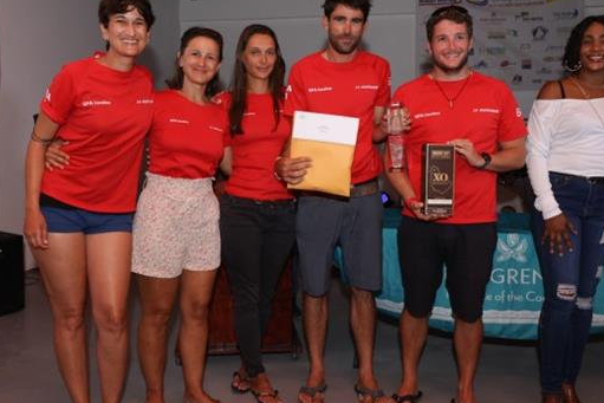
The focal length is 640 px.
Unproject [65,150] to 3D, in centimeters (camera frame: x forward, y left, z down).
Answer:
(224, 83, -18)

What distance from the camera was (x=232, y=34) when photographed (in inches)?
288

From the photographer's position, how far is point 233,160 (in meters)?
2.70

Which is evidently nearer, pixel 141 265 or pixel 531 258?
pixel 141 265

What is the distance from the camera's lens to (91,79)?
7.15ft

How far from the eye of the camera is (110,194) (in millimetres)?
2281

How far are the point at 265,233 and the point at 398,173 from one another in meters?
0.61

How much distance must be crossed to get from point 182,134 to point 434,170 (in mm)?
957

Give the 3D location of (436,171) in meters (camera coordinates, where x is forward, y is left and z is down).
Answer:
(2.41, -0.51, -0.11)

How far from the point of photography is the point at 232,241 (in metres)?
2.66

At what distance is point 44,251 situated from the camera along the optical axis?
2.23m

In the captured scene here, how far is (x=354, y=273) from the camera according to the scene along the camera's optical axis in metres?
2.70

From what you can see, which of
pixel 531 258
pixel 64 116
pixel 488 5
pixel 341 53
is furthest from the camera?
pixel 488 5

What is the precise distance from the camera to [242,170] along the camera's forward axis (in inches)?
105

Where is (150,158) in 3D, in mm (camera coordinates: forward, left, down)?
(2451, 581, -164)

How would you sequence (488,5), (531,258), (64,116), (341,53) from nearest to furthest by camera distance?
(64,116) < (341,53) < (531,258) < (488,5)

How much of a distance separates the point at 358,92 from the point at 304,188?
453mm

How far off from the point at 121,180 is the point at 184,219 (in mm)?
281

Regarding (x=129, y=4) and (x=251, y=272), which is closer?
(x=129, y=4)

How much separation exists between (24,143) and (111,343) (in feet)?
10.6

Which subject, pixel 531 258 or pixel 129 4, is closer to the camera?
pixel 129 4

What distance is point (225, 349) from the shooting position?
344 centimetres

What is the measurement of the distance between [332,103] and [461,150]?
541 millimetres
